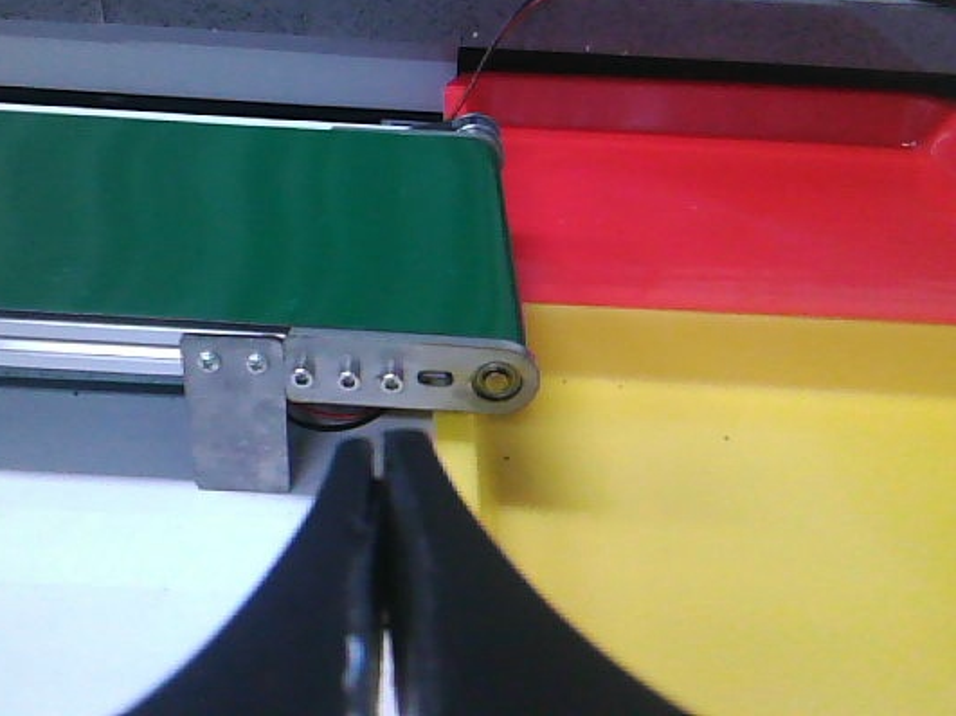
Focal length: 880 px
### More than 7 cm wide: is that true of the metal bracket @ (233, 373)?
No.

